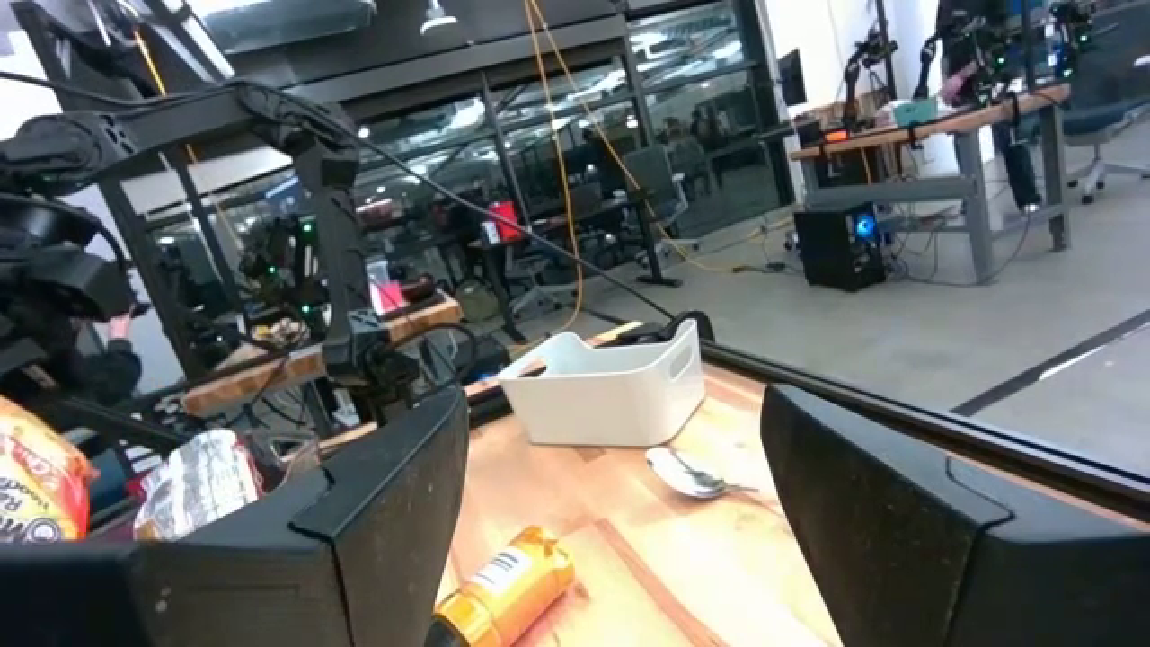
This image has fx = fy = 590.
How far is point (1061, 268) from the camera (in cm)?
285.4
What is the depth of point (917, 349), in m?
2.464
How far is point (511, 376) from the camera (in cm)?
64.4
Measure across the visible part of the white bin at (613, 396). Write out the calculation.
Actual size ≈ 20.1 cm
Edge pixels: (509, 399), (702, 380)
Size in pixels = √((702 - 509)² + (399 - 380)²) = 194 px
